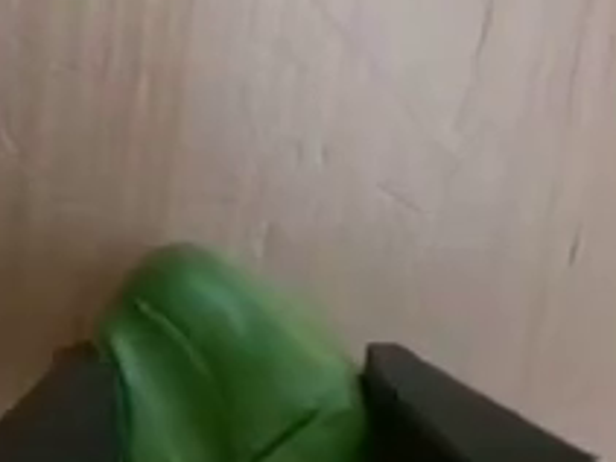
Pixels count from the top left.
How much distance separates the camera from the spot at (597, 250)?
approximately 12.6 centimetres

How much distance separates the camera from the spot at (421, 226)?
approximately 12.1 centimetres

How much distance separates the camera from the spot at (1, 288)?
approximately 11.1 centimetres

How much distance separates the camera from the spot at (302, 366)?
approximately 9.9 centimetres

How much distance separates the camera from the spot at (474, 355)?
approximately 12.4 centimetres

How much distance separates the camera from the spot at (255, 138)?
approximately 11.6 centimetres

